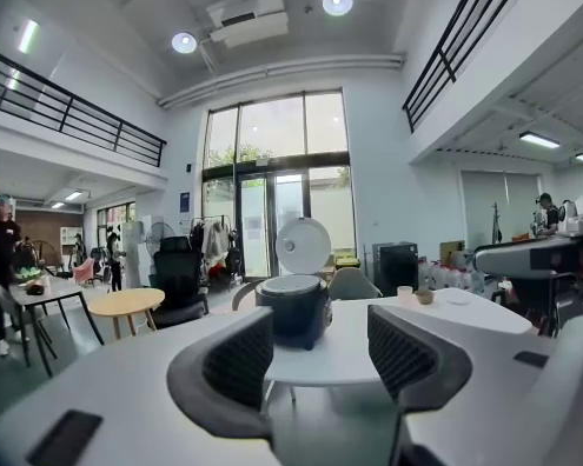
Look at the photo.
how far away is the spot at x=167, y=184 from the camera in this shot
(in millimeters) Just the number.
4283
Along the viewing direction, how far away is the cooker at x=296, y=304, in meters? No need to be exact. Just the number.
0.59
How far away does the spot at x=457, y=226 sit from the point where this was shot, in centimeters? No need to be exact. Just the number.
284
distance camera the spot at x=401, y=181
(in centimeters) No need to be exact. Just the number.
312
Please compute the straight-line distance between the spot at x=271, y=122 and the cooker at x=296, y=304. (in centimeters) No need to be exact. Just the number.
453
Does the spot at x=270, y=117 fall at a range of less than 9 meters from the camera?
yes
